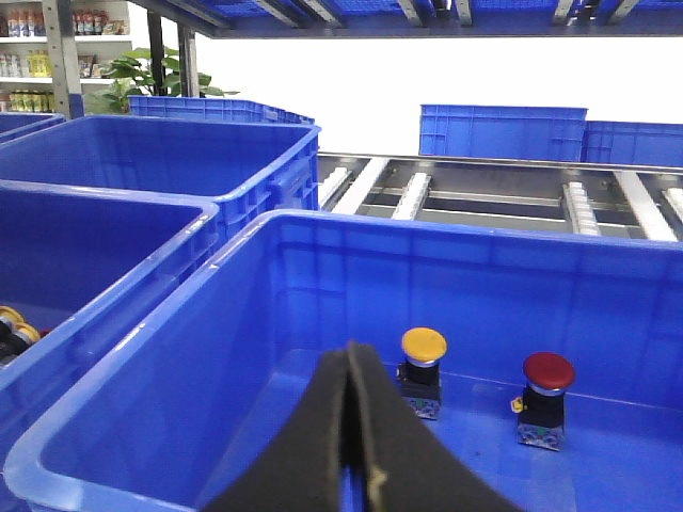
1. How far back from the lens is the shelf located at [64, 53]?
Around 53.5 inches
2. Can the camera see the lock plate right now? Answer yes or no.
No
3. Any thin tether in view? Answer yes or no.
No
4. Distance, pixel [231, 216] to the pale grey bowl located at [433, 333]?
I don't see any pale grey bowl in this image.
